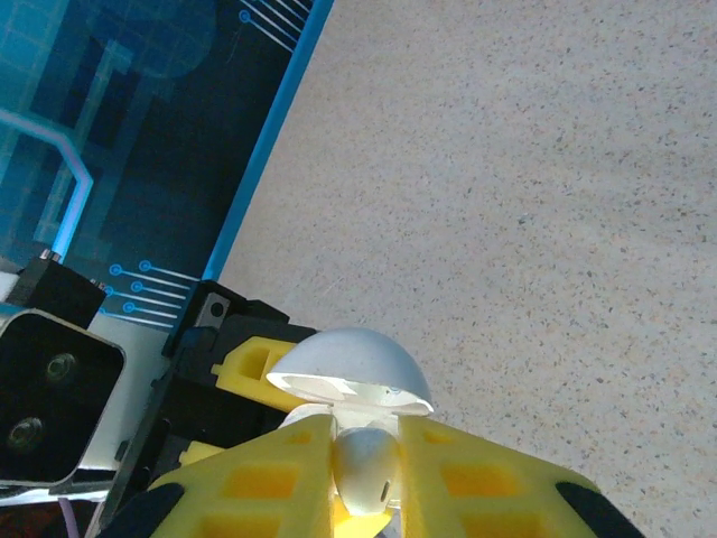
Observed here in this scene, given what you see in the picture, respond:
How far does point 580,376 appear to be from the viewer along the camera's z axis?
0.981 ft

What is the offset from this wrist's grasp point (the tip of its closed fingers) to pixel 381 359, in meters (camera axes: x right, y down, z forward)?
(0.004, -0.015, 0.010)

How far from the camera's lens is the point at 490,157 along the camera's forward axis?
1.311ft

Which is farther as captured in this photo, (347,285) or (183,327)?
(347,285)

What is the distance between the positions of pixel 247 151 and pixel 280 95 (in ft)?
0.364

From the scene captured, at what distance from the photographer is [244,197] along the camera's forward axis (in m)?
0.737

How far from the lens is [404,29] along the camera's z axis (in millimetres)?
540

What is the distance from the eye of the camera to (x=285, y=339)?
0.468 feet

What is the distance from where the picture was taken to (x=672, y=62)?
0.311 meters

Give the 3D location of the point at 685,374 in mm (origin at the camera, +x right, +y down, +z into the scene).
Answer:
(195, 61, 260)

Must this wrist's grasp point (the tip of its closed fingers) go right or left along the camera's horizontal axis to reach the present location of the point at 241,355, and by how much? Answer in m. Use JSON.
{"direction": "left", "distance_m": 0.041}

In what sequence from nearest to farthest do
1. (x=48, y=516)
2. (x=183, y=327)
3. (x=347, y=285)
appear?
(x=183, y=327), (x=347, y=285), (x=48, y=516)

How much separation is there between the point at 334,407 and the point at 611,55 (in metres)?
0.372

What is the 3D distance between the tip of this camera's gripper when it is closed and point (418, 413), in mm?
17

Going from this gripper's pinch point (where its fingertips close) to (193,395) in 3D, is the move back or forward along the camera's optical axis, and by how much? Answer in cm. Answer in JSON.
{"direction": "forward", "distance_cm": 6.4}

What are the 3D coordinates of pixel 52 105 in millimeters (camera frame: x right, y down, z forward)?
(-412, -224, 581)

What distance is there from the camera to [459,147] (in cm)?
42.9

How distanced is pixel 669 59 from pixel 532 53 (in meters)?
0.116

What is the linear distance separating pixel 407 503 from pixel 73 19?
2.381ft

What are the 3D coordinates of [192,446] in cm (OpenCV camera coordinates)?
(-5.2, 5.4, 13.5)

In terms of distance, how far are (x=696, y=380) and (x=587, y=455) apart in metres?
0.080

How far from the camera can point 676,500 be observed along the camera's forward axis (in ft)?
0.812

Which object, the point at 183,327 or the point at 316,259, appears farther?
the point at 316,259

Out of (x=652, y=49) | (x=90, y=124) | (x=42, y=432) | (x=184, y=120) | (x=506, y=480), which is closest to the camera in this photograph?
(x=506, y=480)

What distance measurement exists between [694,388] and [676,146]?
0.161 metres

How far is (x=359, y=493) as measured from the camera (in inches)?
3.23

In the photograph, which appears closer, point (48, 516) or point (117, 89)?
point (117, 89)
